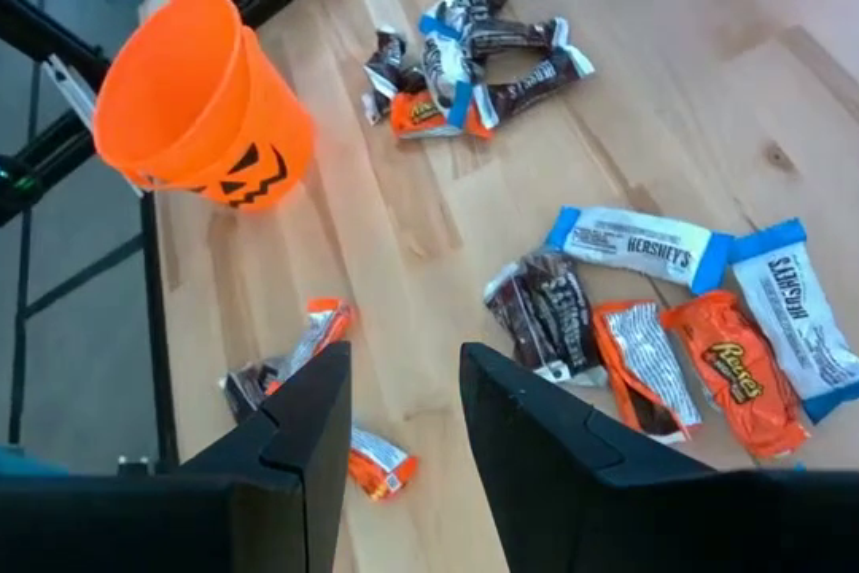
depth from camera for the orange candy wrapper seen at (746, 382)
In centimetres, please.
Depth: 23.9cm.
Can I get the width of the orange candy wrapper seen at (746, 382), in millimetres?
Close to 31mm.
